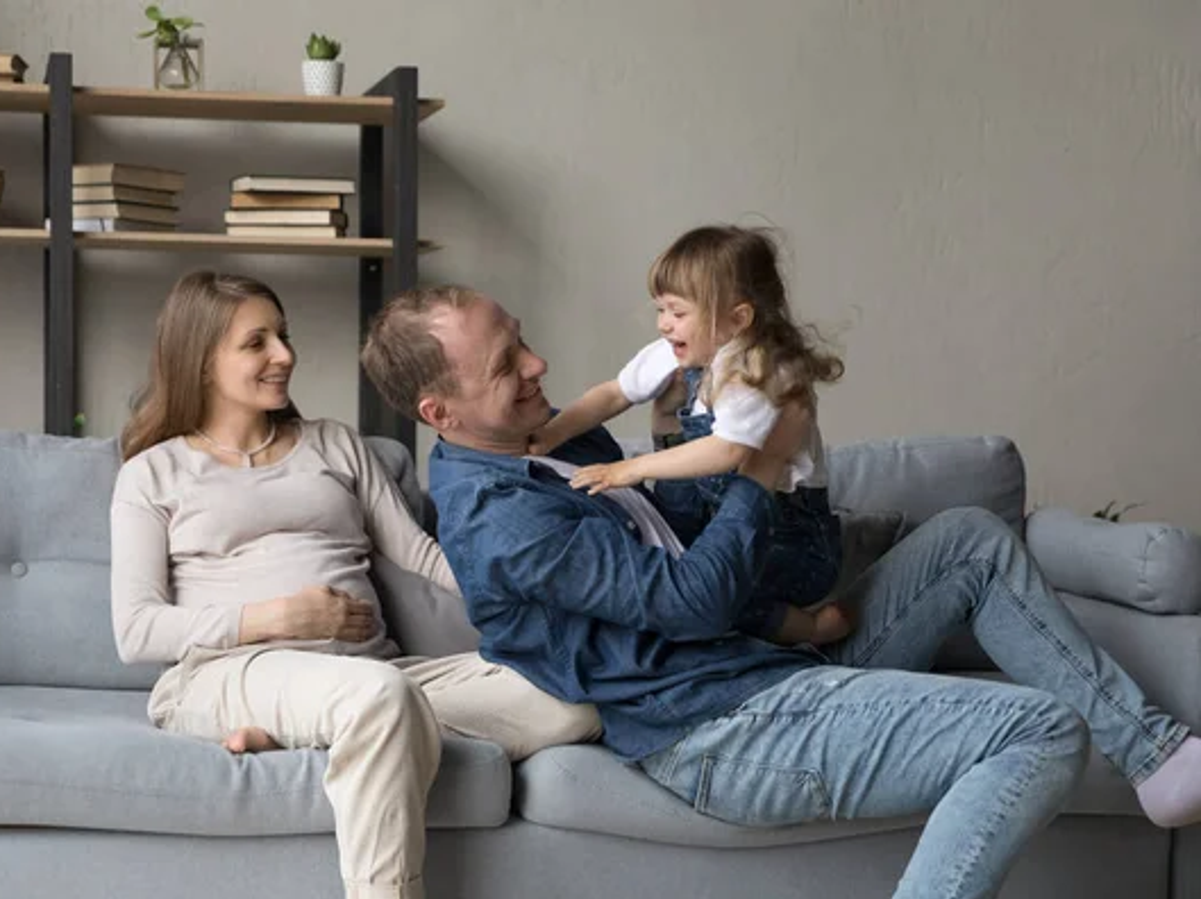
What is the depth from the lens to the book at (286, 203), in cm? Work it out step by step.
Opposite edges: (229, 200), (344, 202)
Actual size across the view ≈ 25.6 cm
Size in the image = √((344 - 229)² + (202 - 200)²) = 115 px
Focal length ≈ 1850 px
Depth = focal length × actual size / size in the image = 1850 × 25.6 / 115 = 411.8 cm
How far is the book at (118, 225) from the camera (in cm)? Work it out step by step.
Opposite edges: (71, 225), (176, 225)
Actual size across the view ≈ 23.0 cm
Size in the image = 176 - 71 = 105 px
Depth = focal length × actual size / size in the image = 1850 × 23.0 / 105 = 405.2 cm
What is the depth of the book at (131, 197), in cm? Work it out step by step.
Opposite edges: (72, 192), (177, 197)
Actual size across the view ≈ 23.3 cm
Size in the image = √((177 - 72)² + (197 - 192)²) = 105 px
Depth = focal length × actual size / size in the image = 1850 × 23.3 / 105 = 410.5 cm
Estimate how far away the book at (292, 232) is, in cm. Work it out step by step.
Opposite edges: (225, 232), (344, 232)
Actual size across the view ≈ 26.7 cm
Size in the image = 344 - 225 = 119 px
Depth = focal length × actual size / size in the image = 1850 × 26.7 / 119 = 415.1 cm
